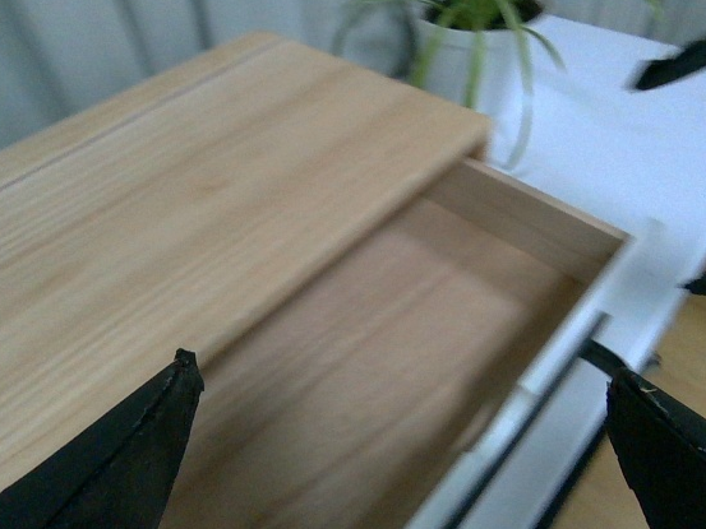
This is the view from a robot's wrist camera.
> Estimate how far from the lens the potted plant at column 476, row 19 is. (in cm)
57.9
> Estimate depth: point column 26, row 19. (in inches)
14.5
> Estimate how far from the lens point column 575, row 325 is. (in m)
0.261
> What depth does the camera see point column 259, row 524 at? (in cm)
26.8
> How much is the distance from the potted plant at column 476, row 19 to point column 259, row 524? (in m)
0.556
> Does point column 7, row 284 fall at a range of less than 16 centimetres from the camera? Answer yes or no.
no
